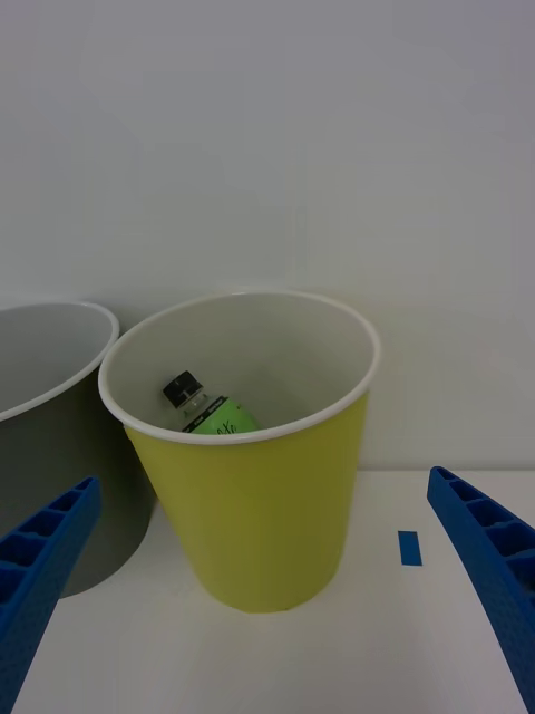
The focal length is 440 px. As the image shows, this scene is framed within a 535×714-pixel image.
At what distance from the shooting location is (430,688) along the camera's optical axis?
319mm

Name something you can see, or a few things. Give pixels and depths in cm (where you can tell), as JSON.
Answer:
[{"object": "bottle", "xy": [211, 411]}, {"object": "light green bin", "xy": [256, 446], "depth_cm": 25.1}]

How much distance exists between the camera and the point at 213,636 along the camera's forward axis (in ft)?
1.193

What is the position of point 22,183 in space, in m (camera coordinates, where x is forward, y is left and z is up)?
(0.383, 0.212, 0.156)

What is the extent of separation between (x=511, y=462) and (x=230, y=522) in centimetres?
36.0

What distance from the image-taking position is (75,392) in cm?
31.6

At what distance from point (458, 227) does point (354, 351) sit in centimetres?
14.1

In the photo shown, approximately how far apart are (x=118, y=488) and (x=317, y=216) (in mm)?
299

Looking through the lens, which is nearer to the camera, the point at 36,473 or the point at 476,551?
the point at 476,551

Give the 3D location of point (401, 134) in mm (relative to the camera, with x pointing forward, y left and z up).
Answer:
(334, -107, 174)

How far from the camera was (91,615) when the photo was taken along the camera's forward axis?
38.7 cm

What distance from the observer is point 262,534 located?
1.022 ft

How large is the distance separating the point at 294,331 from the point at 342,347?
0.058 meters

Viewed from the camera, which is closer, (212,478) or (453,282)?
(212,478)

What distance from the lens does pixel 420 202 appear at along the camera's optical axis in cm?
35.7

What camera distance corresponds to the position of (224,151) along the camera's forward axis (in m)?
0.354

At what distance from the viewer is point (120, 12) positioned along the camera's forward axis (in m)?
0.313
